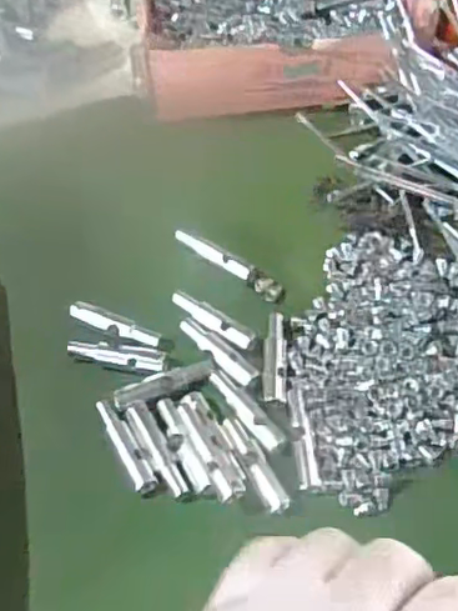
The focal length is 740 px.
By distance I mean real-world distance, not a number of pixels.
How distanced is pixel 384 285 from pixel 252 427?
0.107 m

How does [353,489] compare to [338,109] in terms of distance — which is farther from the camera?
[338,109]

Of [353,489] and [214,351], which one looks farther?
[214,351]

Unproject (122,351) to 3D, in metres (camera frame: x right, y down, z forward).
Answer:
(-0.053, 0.024, 0.381)

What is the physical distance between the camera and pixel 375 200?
418 mm

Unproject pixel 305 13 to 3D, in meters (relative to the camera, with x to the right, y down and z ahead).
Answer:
(0.050, -0.190, 0.479)

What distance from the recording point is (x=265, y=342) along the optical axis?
1.237 ft

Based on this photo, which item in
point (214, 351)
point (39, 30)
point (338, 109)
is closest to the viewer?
point (214, 351)

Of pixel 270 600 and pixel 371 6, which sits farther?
pixel 371 6

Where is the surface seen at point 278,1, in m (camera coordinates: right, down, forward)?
(0.034, -0.203, 0.495)

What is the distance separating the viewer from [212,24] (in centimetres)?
48.0

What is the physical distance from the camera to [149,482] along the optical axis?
0.344m

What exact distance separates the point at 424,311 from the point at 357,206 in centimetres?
7.7

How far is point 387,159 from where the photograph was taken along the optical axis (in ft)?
1.366

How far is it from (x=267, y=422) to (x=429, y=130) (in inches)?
7.64

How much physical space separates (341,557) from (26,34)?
0.424 m

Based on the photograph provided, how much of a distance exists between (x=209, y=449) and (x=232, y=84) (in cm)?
23.3

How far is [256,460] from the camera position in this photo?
342mm

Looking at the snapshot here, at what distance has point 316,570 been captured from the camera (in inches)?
9.66

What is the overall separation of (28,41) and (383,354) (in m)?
0.334

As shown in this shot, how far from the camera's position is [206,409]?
357mm

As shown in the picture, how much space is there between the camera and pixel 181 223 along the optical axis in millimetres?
488

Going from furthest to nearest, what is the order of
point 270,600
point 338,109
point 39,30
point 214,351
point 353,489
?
point 39,30, point 338,109, point 214,351, point 353,489, point 270,600
